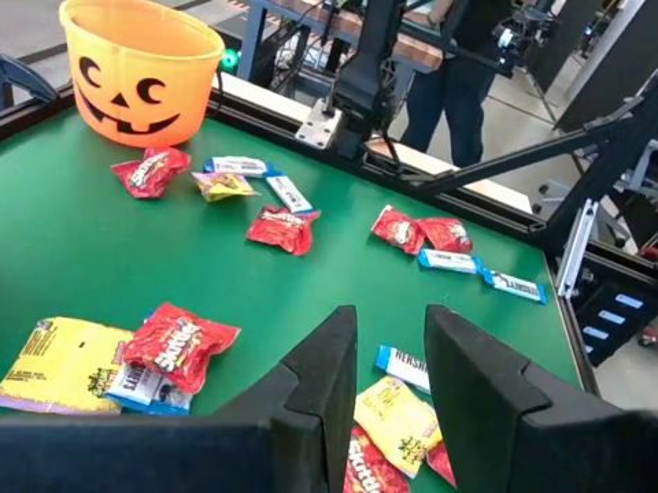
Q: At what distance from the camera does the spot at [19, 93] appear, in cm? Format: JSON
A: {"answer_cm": 58.4}
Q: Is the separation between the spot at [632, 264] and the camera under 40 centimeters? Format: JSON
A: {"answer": false}
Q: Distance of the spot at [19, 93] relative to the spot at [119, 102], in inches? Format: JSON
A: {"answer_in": 6.7}
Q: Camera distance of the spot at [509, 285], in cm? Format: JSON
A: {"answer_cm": 59.5}
